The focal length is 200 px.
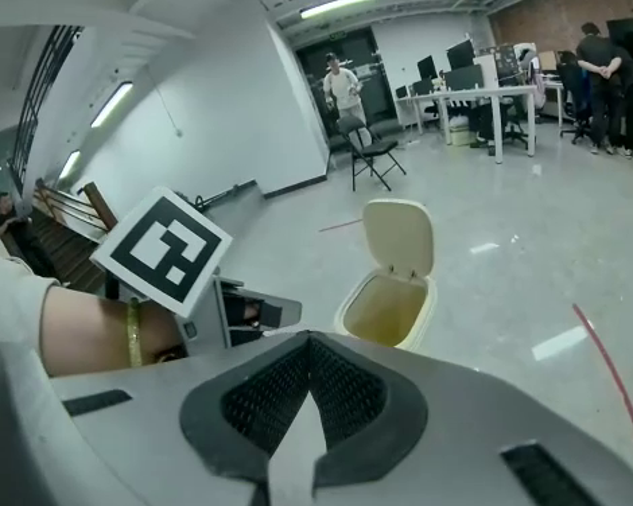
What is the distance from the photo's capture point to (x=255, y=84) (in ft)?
6.90

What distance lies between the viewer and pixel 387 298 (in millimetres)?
672

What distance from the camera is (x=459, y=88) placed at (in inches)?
61.62

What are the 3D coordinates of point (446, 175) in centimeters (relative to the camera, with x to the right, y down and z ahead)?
(127.3, -73.6, 170.9)

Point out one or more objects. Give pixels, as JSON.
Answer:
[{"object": "bare forearm", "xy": [98, 333]}]

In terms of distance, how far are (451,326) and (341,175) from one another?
2.45m

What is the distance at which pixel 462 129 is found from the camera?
6.711ft

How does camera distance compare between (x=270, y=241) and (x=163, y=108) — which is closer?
(x=270, y=241)

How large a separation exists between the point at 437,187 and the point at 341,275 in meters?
1.23

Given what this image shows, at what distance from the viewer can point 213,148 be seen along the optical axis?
8.598 feet

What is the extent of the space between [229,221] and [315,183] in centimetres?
135.9

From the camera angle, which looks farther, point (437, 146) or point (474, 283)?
point (437, 146)

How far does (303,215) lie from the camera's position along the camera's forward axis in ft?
6.78

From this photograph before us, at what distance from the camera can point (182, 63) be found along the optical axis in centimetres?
187.5

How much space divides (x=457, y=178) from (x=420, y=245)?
1705 mm

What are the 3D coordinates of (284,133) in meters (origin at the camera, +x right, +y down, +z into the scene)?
(-0.431, -1.619, 2.487)

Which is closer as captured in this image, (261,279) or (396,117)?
(261,279)

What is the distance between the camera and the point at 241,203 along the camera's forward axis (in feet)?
7.85
